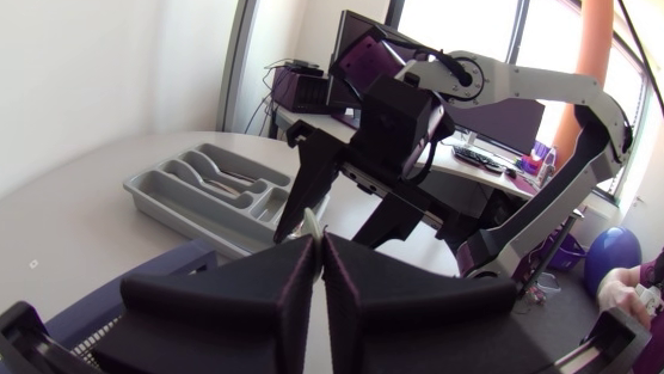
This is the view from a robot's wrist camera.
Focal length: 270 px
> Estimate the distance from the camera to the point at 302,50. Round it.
Roughly 197 centimeters.
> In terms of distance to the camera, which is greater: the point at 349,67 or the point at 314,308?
That would be the point at 314,308.
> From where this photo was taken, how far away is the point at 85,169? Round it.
Roughly 47 centimeters.
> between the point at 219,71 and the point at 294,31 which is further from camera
I'd go with the point at 294,31.
